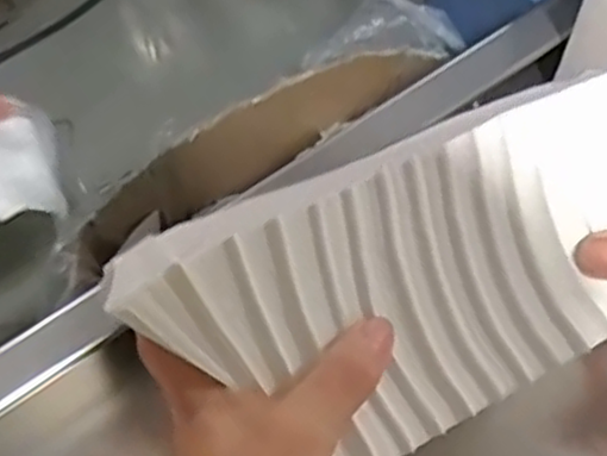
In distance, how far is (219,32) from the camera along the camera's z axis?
1760mm

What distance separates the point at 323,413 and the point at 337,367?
1.8cm

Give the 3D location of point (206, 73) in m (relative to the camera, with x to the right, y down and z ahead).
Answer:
(-0.199, -0.318, 1.766)

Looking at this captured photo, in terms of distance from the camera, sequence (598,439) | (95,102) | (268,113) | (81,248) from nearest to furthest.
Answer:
(598,439) → (81,248) → (268,113) → (95,102)

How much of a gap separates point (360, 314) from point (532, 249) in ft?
0.271

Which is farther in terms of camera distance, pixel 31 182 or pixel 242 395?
pixel 31 182

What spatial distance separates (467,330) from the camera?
362 millimetres

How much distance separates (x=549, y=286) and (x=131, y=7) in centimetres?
149.6

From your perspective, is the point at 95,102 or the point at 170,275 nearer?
the point at 170,275

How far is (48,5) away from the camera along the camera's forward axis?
181.4 cm

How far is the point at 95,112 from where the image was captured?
169.2 centimetres

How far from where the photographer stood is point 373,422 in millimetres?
355

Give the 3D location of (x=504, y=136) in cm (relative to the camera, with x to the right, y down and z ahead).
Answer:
(8.5, -3.9, 35.9)

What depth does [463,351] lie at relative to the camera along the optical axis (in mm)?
362

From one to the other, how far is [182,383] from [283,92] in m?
0.555

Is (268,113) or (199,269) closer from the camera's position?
(199,269)

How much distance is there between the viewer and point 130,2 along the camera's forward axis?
171.8 cm

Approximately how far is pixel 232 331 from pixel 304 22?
151.0 centimetres

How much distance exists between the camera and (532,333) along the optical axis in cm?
36.9

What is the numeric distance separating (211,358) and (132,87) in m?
1.456

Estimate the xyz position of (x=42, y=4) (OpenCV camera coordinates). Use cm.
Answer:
(-54.5, -46.8, 181.0)

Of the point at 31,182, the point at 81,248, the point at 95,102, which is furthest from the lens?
the point at 95,102

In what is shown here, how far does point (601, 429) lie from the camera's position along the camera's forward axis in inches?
24.69
